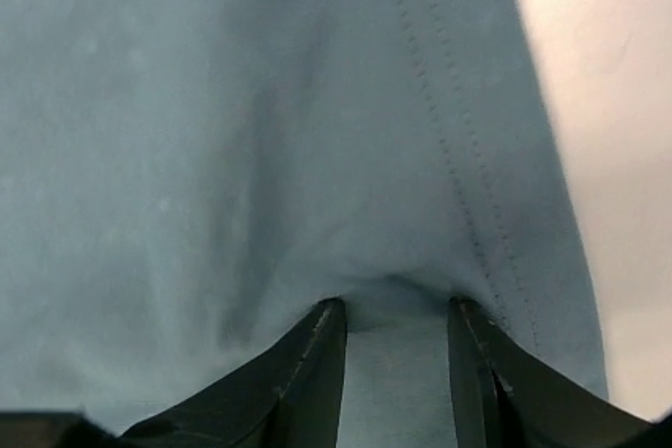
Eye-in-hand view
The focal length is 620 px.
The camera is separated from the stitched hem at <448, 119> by 0.142 meters.
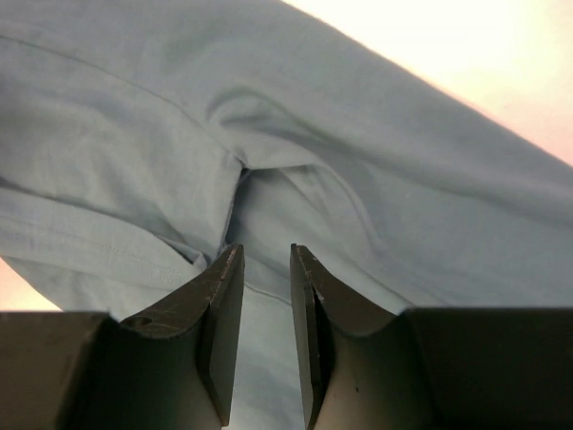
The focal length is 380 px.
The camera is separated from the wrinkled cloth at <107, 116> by 0.240 meters.
